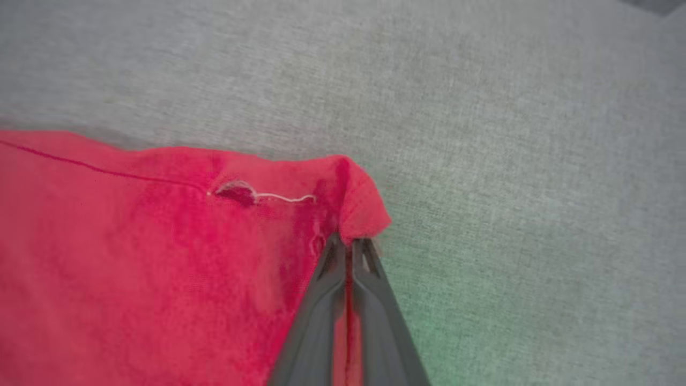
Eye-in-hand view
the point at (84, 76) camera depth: 134 mm
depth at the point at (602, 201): 131 mm
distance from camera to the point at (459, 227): 126 mm
